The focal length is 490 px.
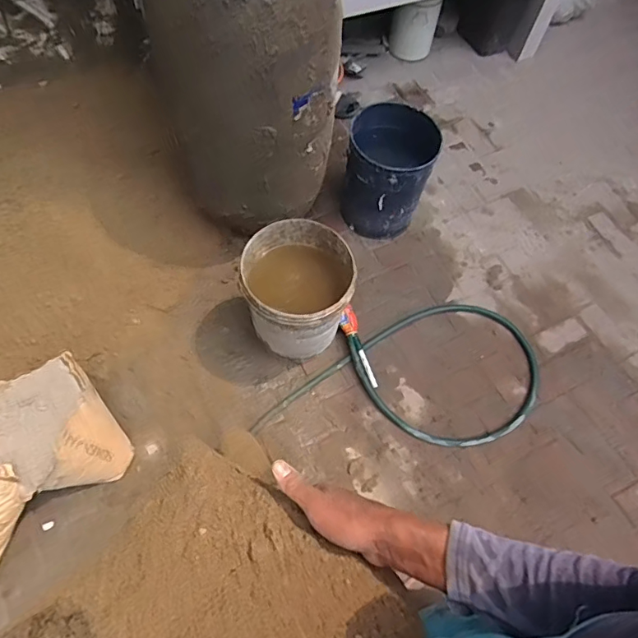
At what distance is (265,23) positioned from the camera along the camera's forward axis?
3.562 ft

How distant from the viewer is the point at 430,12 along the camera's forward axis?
2376mm

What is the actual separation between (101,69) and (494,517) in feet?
8.347

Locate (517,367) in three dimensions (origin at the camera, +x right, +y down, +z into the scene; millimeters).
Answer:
(684, 166, 1677)

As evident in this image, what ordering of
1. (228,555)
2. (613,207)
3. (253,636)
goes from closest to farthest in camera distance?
(253,636) < (228,555) < (613,207)

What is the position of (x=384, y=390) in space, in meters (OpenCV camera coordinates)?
(0.216, 0.237, 1.606)

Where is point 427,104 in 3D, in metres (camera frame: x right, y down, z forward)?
(0.533, -1.060, 2.400)

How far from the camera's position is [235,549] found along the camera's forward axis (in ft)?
1.550

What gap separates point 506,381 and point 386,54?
1.838m

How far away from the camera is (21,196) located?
4.885ft

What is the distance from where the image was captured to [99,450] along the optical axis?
4.322 feet

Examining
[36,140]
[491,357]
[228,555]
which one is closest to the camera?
[228,555]

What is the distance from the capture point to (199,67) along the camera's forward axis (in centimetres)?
115.9

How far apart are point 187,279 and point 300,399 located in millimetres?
602

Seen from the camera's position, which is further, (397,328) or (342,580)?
(397,328)

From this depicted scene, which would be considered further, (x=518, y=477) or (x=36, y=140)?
(x=36, y=140)

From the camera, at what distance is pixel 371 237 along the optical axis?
73.94 inches

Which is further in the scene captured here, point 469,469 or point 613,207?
point 613,207

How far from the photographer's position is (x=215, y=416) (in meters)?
1.548

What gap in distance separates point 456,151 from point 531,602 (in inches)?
82.44

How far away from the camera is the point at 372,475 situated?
1470 mm

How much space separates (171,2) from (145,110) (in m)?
1.051

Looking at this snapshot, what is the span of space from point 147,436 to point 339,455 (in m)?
0.593
